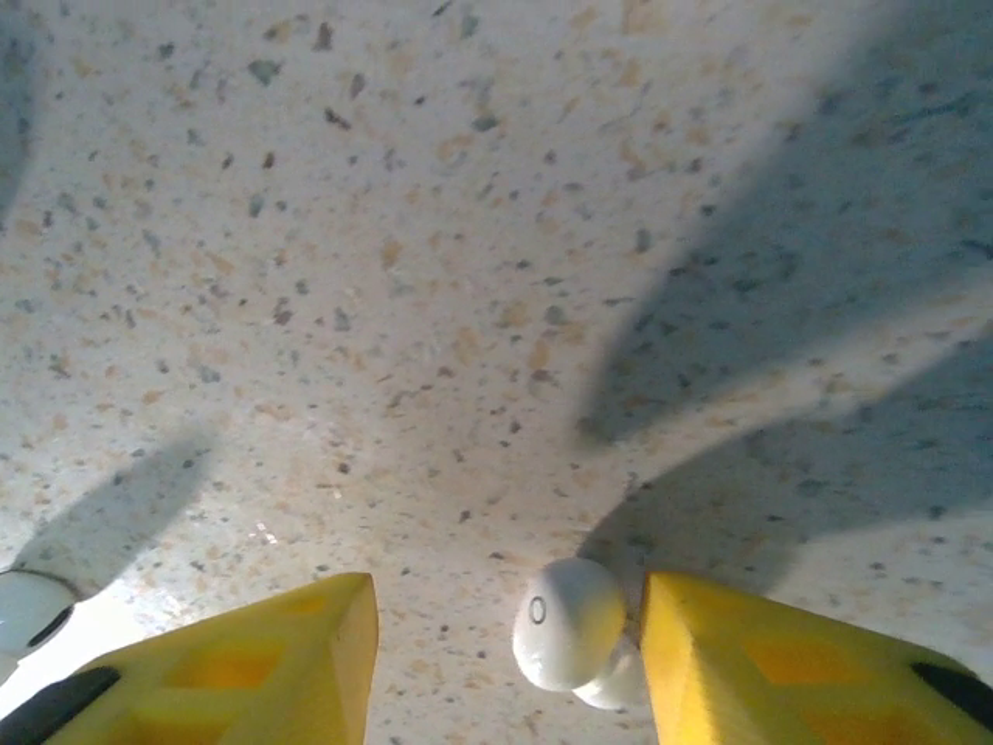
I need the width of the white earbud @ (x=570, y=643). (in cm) 1.7
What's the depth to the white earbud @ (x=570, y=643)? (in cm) 8.7
